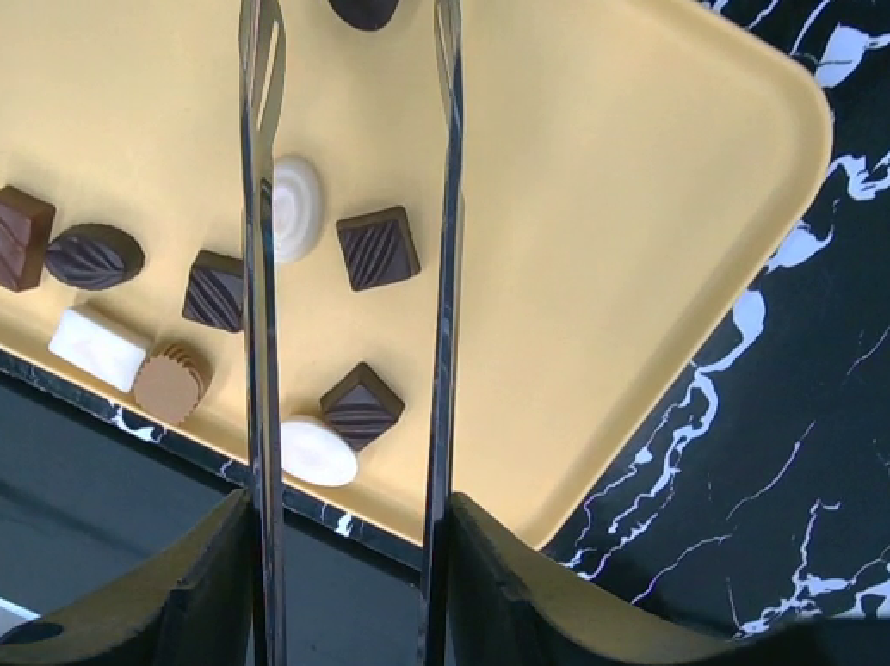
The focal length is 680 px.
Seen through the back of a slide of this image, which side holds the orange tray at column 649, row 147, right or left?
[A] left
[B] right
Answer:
[A]
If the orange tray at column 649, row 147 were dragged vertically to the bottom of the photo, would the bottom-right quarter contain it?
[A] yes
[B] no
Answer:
[A]
